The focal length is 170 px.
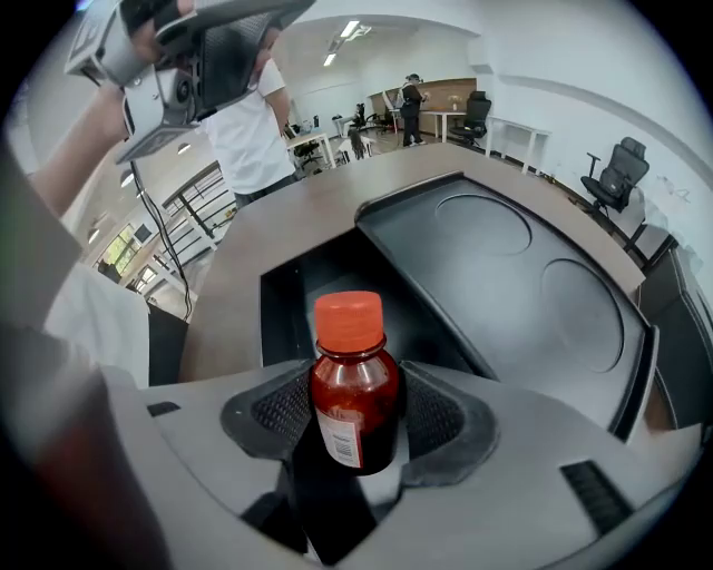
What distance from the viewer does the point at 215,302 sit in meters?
0.259

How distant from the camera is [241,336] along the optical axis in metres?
0.207

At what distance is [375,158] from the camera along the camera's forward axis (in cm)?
50.1

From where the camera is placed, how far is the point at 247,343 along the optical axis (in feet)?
0.655

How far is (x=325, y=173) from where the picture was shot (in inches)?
19.62

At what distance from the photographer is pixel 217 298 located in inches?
10.34

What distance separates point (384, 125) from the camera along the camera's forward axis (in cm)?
462.2

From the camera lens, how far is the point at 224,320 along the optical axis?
9.06 inches

